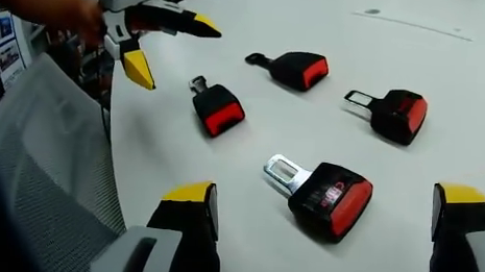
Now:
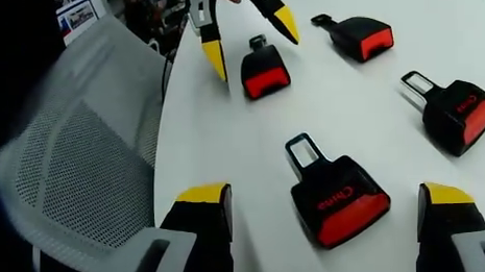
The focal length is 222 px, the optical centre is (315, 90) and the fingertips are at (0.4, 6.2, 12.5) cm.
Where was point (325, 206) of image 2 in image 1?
[327, 202]
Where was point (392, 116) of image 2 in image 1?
[344, 128]
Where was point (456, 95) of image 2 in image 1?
[394, 100]
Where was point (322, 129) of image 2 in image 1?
[290, 149]
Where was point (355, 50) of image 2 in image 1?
[297, 81]
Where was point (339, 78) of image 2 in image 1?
[287, 107]
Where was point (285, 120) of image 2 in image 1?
[251, 149]
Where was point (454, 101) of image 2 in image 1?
[394, 104]
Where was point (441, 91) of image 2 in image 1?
[380, 100]
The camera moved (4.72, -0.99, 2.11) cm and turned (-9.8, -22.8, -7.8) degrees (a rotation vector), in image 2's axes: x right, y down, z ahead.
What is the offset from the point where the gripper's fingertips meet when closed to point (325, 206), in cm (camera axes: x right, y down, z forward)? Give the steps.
In image 1: (327, 202)
Lens distortion: large, but it has little effect on this depth
Corrected for the turn = (327, 202) rotated by (9.8, 22.8, 7.8) degrees = (404, 172)
Disparity in x = 404 - 325 = 79 px
Pixels from centre = 404 - 315 = 89 px
Depth = (focal length · move right - pixels from centre · move ahead) / disparity = (222 · 4.72 - 89 · 2.11) / 79 = (1047.84 - 187.79) / 79 = 860.05 / 79 = 10.9 cm
Right of the camera ≈ 0.6 cm
Down from the camera ≈ 6.4 cm
Offset = (right, down, depth) - fingertips = (0.6, 6.4, 10.9) - (0.4, 6.2, 12.5) = (0.2, 0.2, -1.6) cm
Between the fingers? yes
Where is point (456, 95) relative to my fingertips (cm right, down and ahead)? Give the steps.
In image 1: (394, 100)
Lens distortion: too large to triangulate
Estimated depth ≈ 14.2 cm
Right of the camera ≈ 10.5 cm
Down from the camera ≈ 0.4 cm
Offset = (right, down, depth) - fingertips = (10.5, 0.4, 14.2) - (0.4, 6.2, 12.5) = (10.1, -5.8, 1.7) cm
Between the fingers? no
